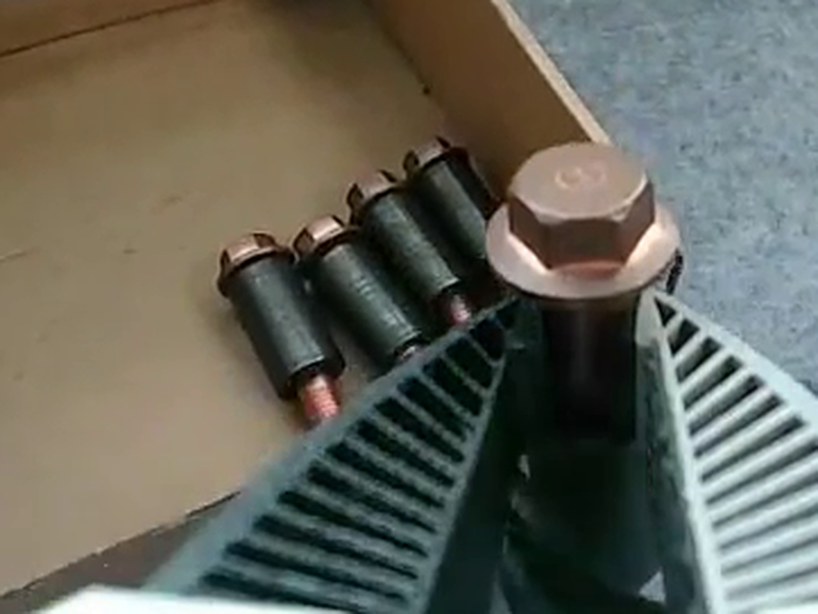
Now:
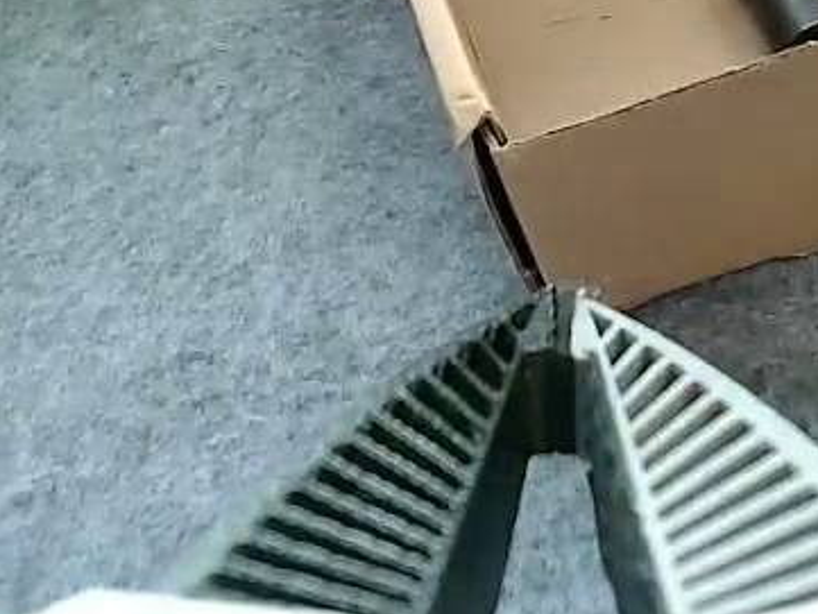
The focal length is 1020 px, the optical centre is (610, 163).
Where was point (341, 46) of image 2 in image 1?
out of view
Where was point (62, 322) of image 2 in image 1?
out of view
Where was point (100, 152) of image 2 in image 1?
out of view
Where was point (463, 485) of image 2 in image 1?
on the gripper
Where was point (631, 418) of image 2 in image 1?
on the gripper
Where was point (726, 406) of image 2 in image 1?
on the gripper
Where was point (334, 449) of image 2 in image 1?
on the gripper
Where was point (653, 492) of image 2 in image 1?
on the gripper
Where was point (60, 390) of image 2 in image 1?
out of view
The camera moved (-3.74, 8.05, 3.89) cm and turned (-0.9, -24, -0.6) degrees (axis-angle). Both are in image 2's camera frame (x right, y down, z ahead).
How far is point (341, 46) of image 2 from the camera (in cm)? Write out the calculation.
In image 1: out of view, so can't triangulate
Estimated depth: about 26.9 cm
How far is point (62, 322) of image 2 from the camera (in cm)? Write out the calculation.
In image 1: out of view, so can't triangulate
Estimated depth: about 23.0 cm
